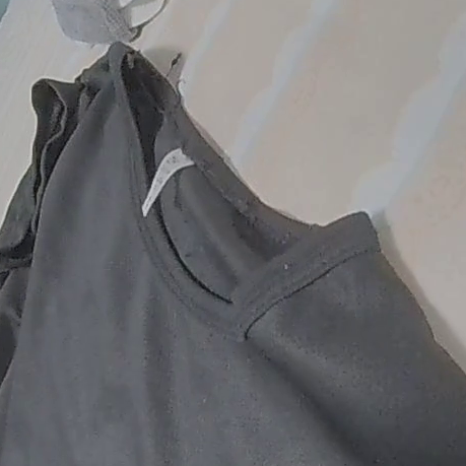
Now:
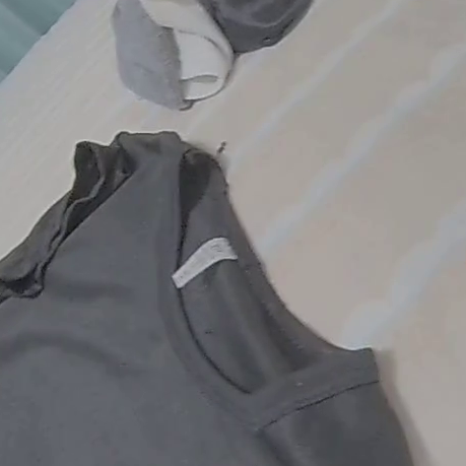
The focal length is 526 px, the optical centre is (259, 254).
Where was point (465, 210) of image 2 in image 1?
[463, 25]
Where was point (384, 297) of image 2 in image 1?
[391, 157]
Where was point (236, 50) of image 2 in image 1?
out of view
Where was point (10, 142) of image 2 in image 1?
out of view
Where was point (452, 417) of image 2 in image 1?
out of view
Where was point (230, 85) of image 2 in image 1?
out of view
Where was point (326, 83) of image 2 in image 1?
out of view
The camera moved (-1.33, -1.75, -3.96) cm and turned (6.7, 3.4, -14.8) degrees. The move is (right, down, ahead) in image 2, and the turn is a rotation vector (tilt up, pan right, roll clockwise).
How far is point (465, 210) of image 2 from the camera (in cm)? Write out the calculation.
Match in image 1: (463, 25)
Lens distortion: too large to triangulate
Depth by eye: about 19.2 cm
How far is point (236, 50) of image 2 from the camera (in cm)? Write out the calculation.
Match in image 1: out of view, so can't triangulate
Depth by eye: about 38.1 cm
